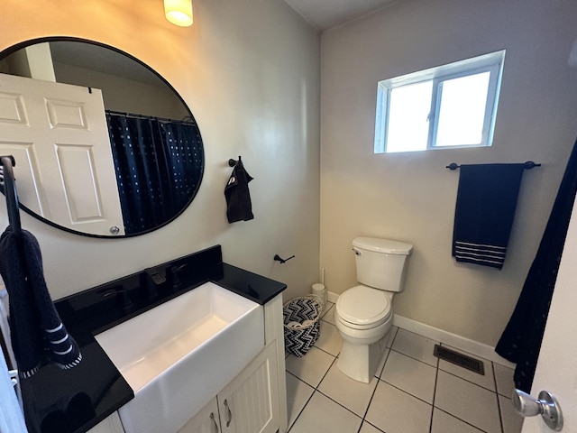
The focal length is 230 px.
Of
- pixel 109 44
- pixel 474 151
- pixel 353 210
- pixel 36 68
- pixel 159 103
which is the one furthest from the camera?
pixel 353 210

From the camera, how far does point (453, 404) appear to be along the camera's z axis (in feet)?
4.52

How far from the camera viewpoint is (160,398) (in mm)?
669

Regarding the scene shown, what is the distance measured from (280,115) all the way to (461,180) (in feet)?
4.25

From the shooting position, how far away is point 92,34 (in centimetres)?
88

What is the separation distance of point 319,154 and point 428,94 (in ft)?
3.00

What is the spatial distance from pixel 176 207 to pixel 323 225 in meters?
1.42

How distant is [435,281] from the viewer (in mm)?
1783

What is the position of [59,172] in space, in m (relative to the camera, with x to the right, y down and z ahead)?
(-0.84, -0.16, 0.85)

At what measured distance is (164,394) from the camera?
677 mm

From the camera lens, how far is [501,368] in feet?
5.26

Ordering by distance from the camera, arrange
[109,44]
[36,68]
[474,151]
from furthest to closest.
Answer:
[474,151], [109,44], [36,68]

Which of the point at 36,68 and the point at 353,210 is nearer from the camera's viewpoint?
the point at 36,68

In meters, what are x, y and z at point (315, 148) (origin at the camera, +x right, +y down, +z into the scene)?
(0.24, -0.60, 2.06)

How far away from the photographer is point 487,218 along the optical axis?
1.47 meters

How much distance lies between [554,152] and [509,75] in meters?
0.50

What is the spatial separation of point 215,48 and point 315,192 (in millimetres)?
1291

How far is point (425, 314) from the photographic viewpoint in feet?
6.19

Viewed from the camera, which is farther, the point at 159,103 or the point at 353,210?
the point at 353,210

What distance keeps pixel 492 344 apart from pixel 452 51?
2000 millimetres

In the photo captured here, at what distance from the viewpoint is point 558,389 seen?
465 millimetres

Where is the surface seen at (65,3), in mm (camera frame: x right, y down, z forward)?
(-777, -742, 810)
